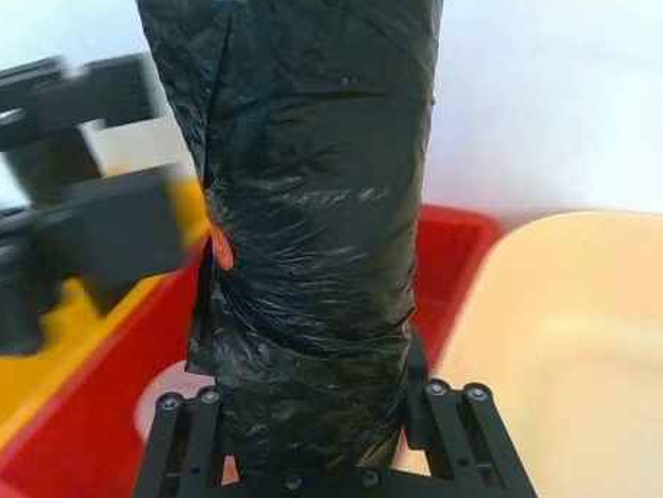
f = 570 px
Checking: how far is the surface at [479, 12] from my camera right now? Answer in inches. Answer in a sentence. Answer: It's about 11.0 in away.
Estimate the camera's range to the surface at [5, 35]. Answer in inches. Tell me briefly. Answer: 17.1 in from the camera.
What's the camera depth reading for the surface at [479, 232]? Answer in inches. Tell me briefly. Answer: Estimated at 13.1 in.
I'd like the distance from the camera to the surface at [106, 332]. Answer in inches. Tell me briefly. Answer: About 12.4 in from the camera.
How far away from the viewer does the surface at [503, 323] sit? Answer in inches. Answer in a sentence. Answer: The camera is 12.4 in from the surface at [503, 323].
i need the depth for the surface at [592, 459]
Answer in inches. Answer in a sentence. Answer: Its depth is about 11.3 in.
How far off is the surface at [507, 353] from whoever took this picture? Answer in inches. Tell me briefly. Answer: Looks like 12.8 in.
